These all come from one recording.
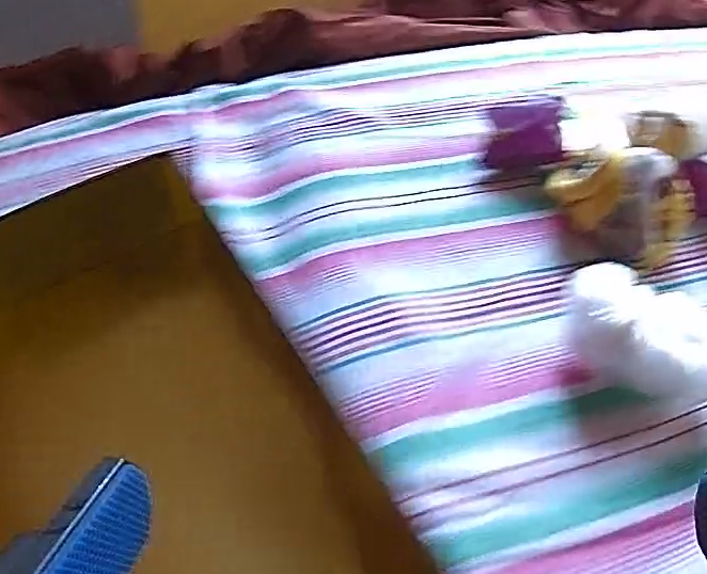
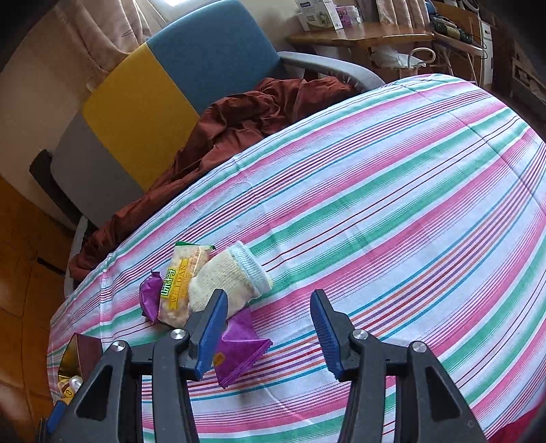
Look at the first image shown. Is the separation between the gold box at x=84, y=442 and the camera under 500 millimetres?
yes

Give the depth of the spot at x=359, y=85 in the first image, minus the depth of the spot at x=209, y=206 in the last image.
197 millimetres

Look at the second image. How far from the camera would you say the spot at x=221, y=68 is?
roughly 538 millimetres

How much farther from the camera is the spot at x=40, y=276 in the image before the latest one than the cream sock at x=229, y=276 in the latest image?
165 millimetres

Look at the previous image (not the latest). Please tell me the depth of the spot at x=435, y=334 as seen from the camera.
roughly 289 millimetres

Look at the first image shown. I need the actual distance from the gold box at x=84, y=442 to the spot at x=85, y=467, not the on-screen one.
roughly 13 millimetres

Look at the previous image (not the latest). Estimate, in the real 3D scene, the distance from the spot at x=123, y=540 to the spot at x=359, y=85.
roughly 412 millimetres

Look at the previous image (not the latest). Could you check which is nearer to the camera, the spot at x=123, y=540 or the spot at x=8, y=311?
the spot at x=123, y=540

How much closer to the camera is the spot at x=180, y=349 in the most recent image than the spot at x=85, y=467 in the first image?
189 millimetres

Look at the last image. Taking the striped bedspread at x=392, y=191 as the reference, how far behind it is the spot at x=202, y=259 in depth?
roughly 38 millimetres

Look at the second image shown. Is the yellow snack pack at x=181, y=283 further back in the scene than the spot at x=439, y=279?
yes

